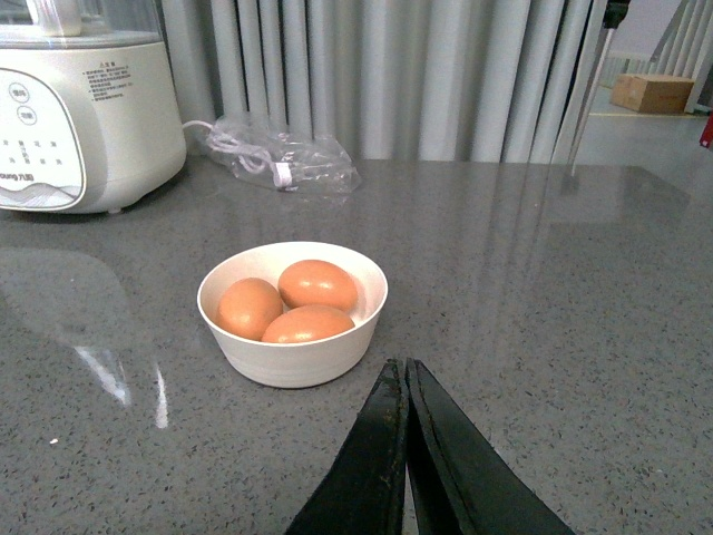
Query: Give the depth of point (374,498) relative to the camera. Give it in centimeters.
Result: 6.1 centimeters
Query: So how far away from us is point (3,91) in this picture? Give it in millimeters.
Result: 385 millimeters
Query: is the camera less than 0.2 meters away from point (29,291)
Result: no
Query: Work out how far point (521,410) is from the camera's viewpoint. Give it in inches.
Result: 10.2 inches
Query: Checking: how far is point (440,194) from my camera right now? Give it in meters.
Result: 0.566 meters
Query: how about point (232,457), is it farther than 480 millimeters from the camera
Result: no
